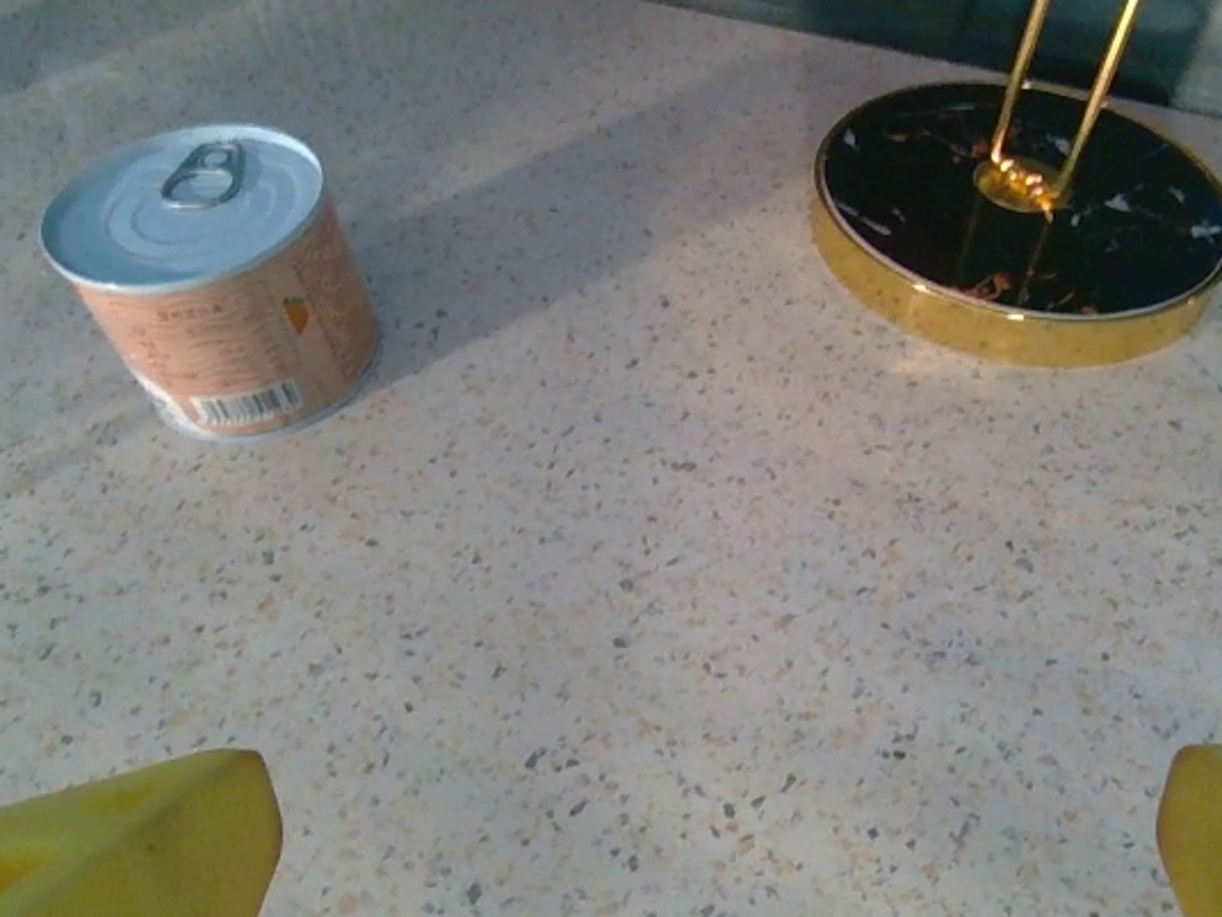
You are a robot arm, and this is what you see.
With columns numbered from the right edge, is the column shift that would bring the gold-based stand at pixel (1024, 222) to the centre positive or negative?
positive
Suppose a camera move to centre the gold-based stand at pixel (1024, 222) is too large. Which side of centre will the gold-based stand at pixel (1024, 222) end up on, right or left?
left
